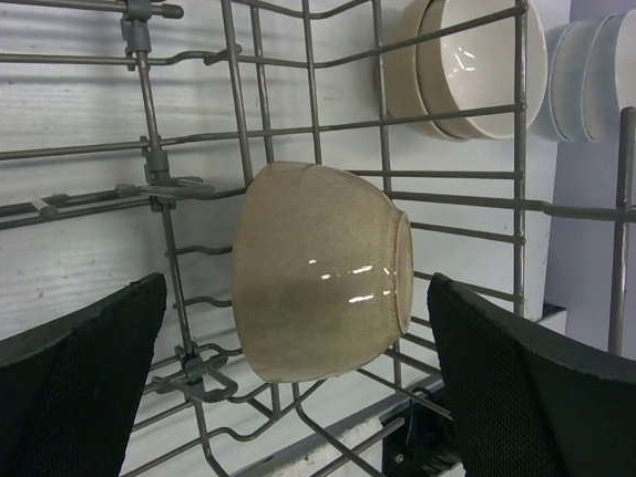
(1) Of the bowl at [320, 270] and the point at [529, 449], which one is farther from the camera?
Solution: My answer is the bowl at [320, 270].
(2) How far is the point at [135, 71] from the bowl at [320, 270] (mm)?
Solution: Estimated: 153 mm.
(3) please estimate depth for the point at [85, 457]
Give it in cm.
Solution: It's about 10 cm away.
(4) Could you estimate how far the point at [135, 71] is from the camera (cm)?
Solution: About 23 cm.
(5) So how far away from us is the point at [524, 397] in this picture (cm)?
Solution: Close to 8 cm.
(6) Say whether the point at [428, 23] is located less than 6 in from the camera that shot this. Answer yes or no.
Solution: no
